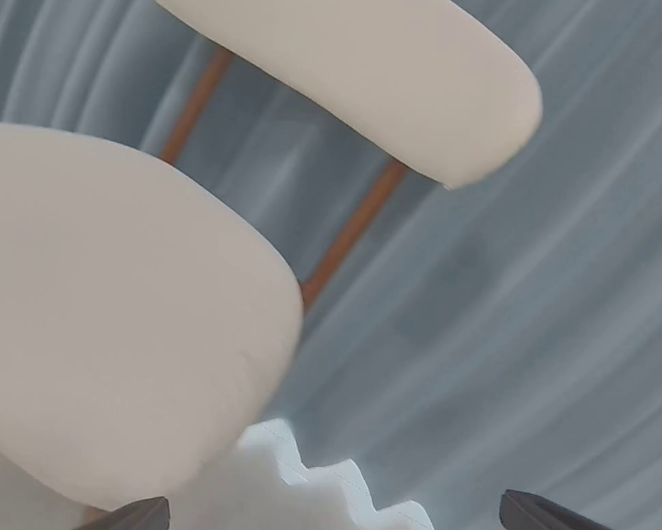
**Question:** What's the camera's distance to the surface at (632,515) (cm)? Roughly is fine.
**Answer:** I'd estimate 54 cm.

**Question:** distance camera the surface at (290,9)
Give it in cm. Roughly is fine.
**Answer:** 36 cm from the camera.

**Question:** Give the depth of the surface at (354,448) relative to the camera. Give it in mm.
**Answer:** 698 mm, roughly.

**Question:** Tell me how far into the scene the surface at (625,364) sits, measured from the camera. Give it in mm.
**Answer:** That's 544 mm.

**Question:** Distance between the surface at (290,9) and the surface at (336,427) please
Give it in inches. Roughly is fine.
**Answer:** They're about 28 in apart.

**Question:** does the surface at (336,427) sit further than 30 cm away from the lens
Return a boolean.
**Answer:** True

